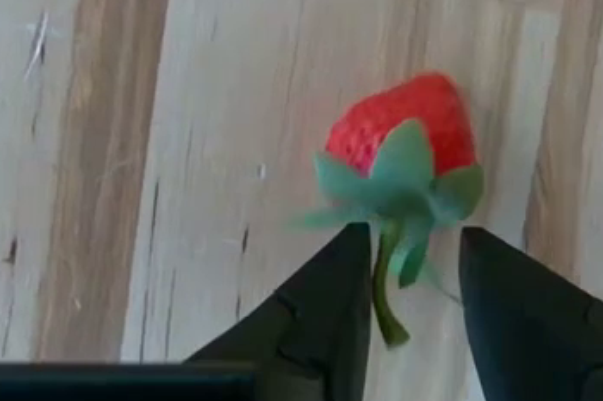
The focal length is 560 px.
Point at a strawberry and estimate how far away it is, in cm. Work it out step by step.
Position in the image: (402, 143)
Endpoints: (316, 159), (445, 225)
Span in pixels = √((445 − 316)² + (225 − 159)²) = 145 px
Real span ≈ 2.8 cm
Depth = focal length × real span ÷ span in pixels = 560 × 2.8 ÷ 145 = 10.8 cm
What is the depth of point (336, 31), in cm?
12.3
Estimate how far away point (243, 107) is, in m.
0.121
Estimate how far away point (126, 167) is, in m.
0.119
